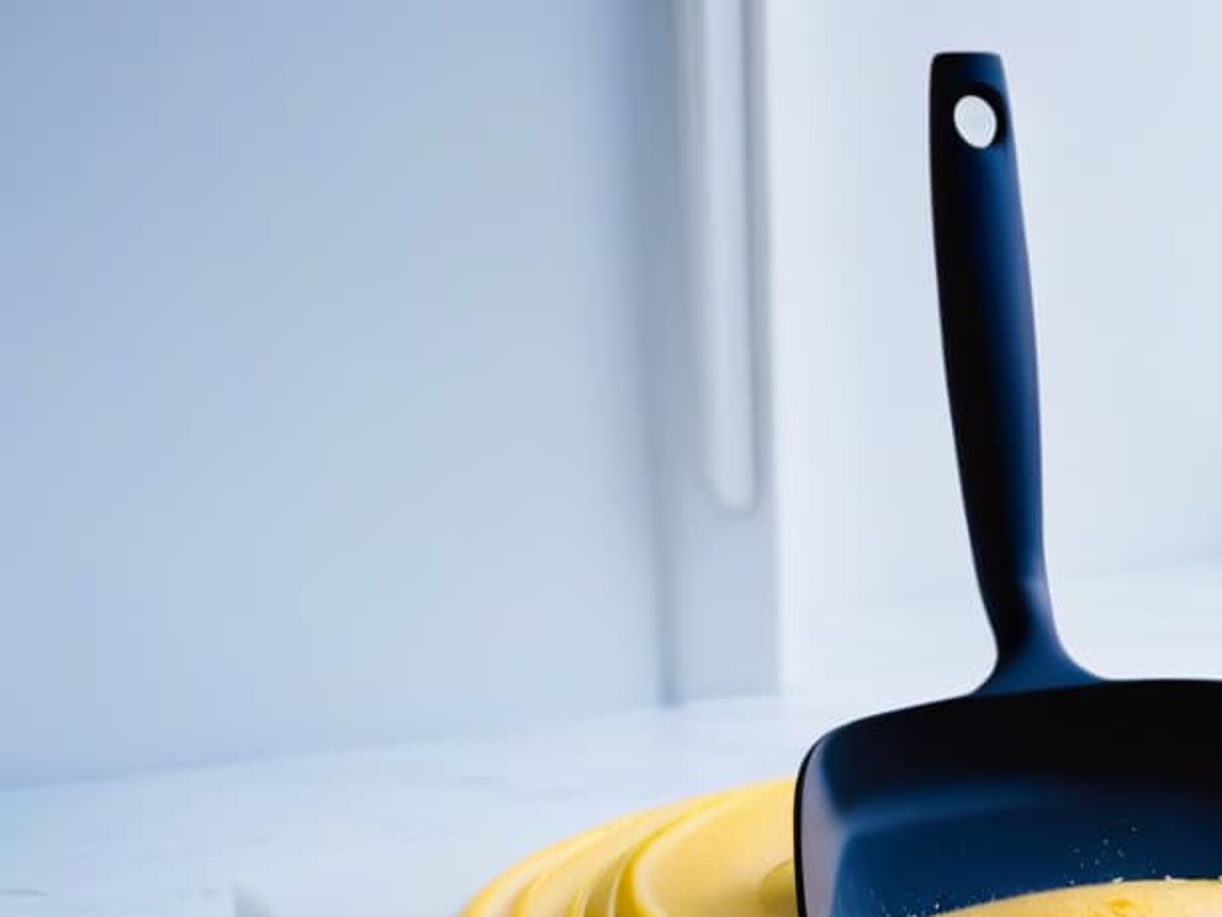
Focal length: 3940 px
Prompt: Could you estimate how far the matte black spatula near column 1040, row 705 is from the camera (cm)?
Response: 76.4

